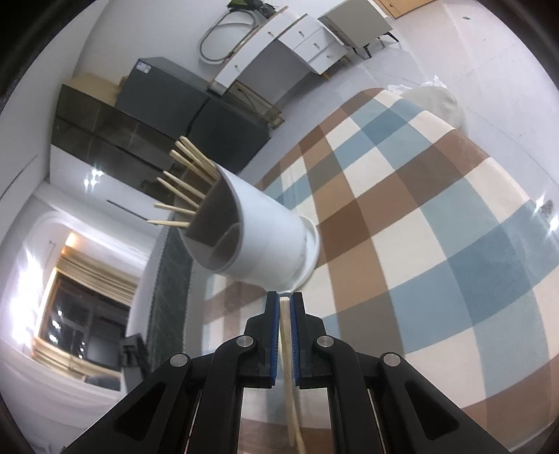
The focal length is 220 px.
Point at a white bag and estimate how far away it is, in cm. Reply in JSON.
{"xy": [437, 98], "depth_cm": 36.0}
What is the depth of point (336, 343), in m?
0.07
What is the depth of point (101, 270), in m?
2.85
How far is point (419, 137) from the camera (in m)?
0.21
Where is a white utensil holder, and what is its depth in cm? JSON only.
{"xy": [266, 231], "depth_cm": 21.7}
